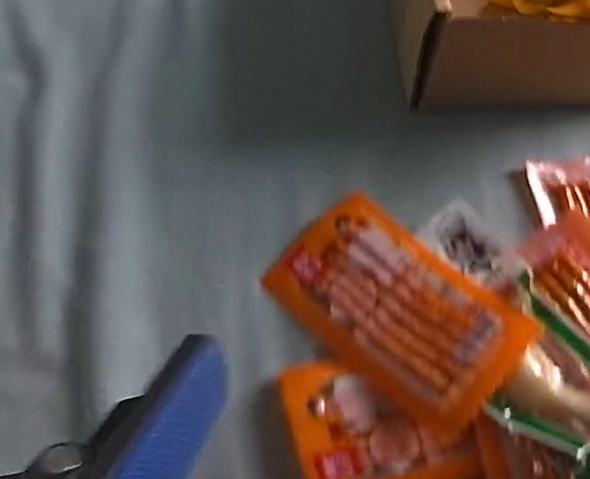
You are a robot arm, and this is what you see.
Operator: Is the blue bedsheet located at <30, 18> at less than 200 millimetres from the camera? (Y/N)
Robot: N
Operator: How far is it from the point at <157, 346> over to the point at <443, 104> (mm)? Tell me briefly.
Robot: Approximately 191 millimetres.
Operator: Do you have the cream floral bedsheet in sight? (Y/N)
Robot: N
